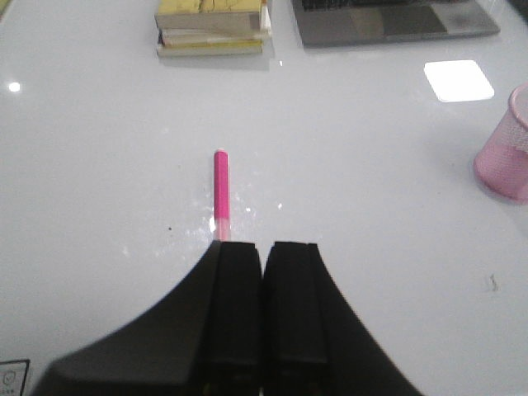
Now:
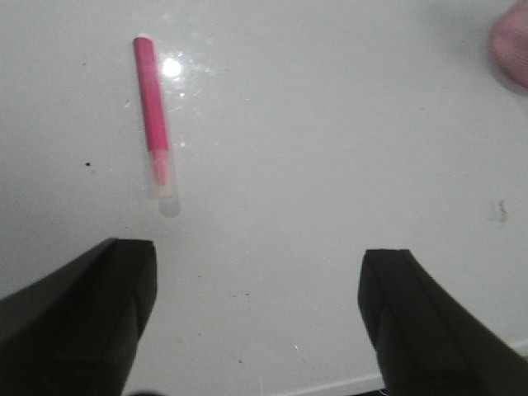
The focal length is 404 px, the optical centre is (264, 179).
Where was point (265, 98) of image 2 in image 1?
[303, 192]
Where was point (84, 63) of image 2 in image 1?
[179, 165]
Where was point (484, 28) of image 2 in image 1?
[468, 156]
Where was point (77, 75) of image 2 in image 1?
[174, 171]
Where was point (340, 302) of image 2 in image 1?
hidden
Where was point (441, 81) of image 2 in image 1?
[437, 188]
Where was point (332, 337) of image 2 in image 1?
hidden
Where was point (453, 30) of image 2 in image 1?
[444, 156]
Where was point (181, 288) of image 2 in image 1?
hidden
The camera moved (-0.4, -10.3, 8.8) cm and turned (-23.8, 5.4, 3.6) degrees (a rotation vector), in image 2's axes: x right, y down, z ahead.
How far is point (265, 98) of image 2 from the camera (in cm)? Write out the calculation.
In image 1: (303, 192)
Lens distortion: small
Corrected for the turn = (303, 192) rotated by (23.8, -5.4, -3.6) degrees = (261, 15)
Disparity in y = 15 - 98 = -83 px
Pixels from centre = 15 - 179 = -164 px
Depth = (focal length · move down - pixels from centre · move ahead) / disparity = (404 · (-10.3) - (-164) · 8.8) / (-83) = (-4161.2 - (-1443.2)) / (-83) = -2718 / (-83) = 32.7 cm
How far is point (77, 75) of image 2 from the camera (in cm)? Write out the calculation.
In image 1: (174, 171)
Lens distortion: small
Corrected for the turn = (174, 171) rotated by (23.8, -5.4, -3.6) degrees = (115, -4)
Disparity in y = -4 - 75 = -79 px
Pixels from centre = -4 - 179 = -183 px
Depth = (focal length · move down - pixels from centre · move ahead) / disparity = (404 · (-10.3) - (-183) · 8.8) / (-79) = (-4161.2 - (-1610.4)) / (-79) = -2550.8 / (-79) = 32.3 cm
